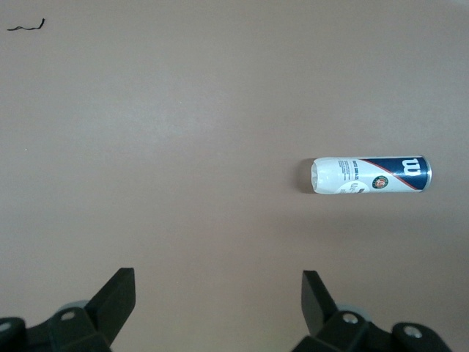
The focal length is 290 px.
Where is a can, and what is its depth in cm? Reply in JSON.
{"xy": [367, 174], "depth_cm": 54.2}
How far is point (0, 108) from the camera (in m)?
0.635
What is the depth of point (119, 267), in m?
0.666
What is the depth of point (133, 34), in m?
0.605
